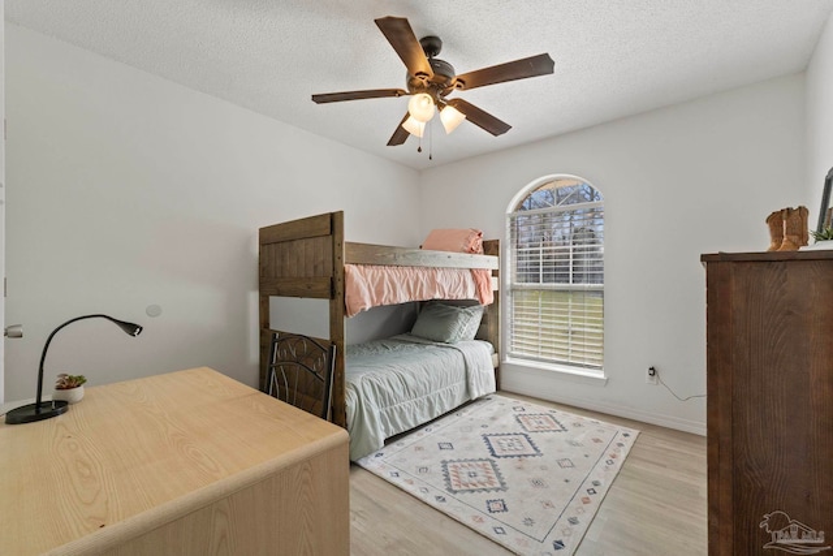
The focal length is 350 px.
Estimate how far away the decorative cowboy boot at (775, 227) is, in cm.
120.7
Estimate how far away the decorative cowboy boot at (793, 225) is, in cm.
113.7
